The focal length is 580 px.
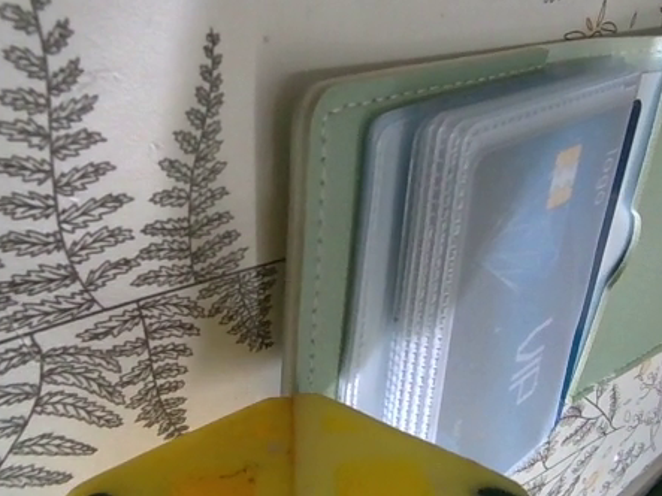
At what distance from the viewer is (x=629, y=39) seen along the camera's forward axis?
12.1 centimetres

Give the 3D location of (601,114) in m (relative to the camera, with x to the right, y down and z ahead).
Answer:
(0.048, -0.024, 0.106)

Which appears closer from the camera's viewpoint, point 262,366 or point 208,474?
point 208,474

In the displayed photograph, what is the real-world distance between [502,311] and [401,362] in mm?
22

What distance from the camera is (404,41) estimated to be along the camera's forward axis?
86mm

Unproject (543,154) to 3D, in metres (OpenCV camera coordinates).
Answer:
(0.035, -0.015, 0.097)

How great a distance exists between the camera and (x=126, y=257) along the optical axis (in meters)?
0.071

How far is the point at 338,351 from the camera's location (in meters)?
0.095

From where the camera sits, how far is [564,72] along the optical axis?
4.12 inches

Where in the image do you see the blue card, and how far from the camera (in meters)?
[550,271], 0.116 meters

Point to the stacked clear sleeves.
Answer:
(428, 242)

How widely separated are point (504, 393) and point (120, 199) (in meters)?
0.089

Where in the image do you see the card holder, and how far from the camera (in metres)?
(322, 226), 0.082 metres

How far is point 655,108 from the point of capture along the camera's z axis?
13.5cm

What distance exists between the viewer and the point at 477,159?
85mm

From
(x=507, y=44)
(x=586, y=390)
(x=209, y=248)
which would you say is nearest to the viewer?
(x=209, y=248)

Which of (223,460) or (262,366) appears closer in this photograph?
(223,460)

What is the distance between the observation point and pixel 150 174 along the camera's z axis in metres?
0.068

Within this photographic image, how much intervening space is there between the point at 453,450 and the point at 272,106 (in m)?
0.077
